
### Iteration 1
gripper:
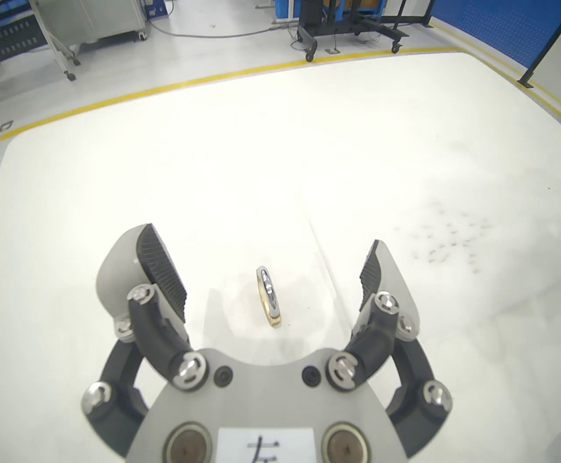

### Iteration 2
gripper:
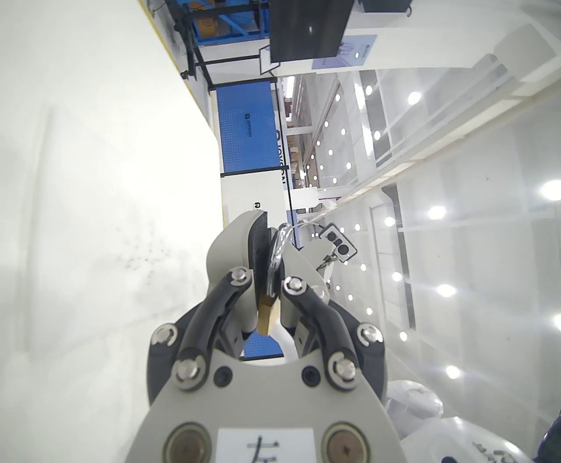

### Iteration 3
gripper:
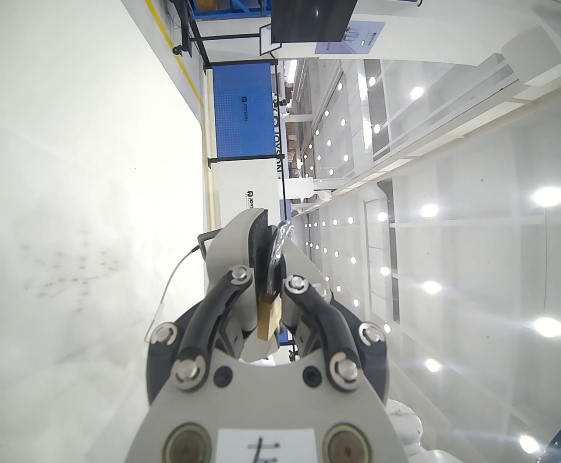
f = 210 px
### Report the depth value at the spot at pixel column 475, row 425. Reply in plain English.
Close to 4.153 m.

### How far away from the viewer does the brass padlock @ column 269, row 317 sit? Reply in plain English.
The depth is 0.118 m.

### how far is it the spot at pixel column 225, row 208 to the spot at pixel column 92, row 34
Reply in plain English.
Roughly 3.259 m in a straight line.

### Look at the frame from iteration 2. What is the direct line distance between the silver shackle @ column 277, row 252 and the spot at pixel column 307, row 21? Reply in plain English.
Somewhere around 3.002 m.

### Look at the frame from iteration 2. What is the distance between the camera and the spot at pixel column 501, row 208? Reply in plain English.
It's roughly 3.815 m from the lens.

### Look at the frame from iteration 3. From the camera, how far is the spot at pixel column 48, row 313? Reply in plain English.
Somewhere near 0.182 m.

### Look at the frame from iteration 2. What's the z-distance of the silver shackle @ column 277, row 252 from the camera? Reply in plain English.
Looks like 0.116 m.

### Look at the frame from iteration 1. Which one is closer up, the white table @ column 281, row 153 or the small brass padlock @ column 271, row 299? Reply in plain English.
The small brass padlock.

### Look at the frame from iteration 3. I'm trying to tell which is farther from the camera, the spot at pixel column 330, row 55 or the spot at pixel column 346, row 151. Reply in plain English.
It's the spot at pixel column 346, row 151.

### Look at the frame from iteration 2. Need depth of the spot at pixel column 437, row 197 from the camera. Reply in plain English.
Close to 4.753 m.

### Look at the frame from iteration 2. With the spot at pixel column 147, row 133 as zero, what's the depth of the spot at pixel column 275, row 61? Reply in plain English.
2.344 m behind.

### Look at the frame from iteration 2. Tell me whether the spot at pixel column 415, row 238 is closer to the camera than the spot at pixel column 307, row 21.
Nope

